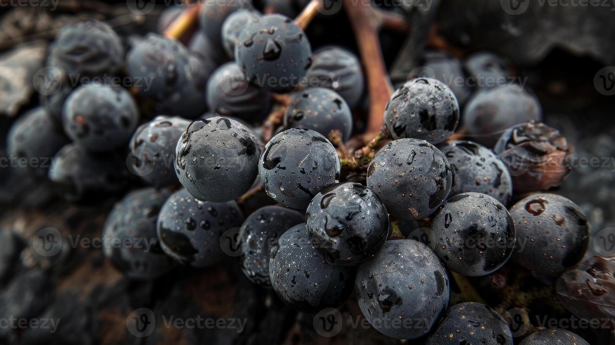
Prompt: So how far away from us is the single round grape at pixel x=403, y=289 in this picture? Give it in inches. No need to be exact. Write numbers in words.
Response: Three inches.

